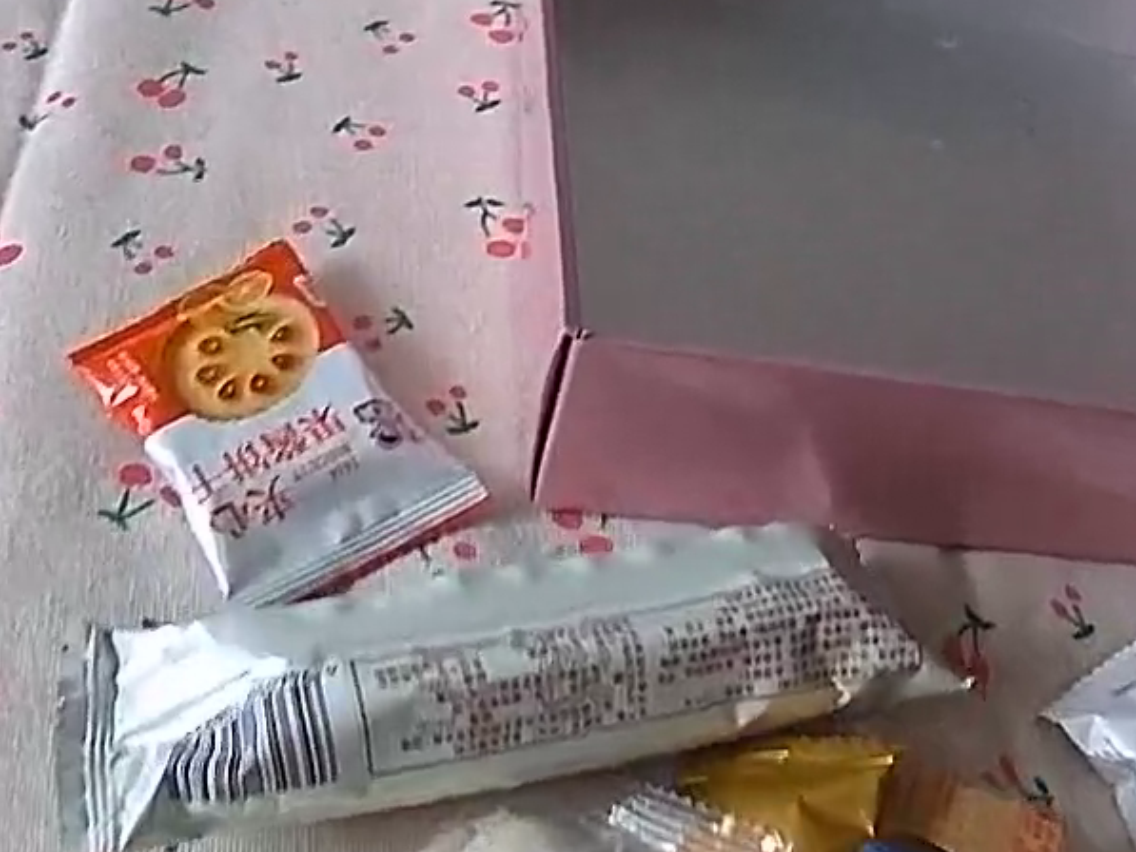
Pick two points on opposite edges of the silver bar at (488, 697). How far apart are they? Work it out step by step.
Real size ≈ 3.5 cm
Endpoints: (465, 570), (505, 790)
Size in the image = √((505 - 465)² + (790 - 570)²) = 224 px
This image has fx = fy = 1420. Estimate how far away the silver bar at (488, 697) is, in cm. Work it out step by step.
Distance = focal length · real size / size in the image = 1420 · 3.5 / 224 = 22.2 cm
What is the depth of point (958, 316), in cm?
30.0
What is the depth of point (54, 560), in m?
0.247
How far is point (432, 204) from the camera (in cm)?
30.6
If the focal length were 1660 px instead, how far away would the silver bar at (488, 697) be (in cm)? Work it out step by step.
Distance = focal length · real size / size in the image = 1660 · 3.5 / 224 = 25.9 cm
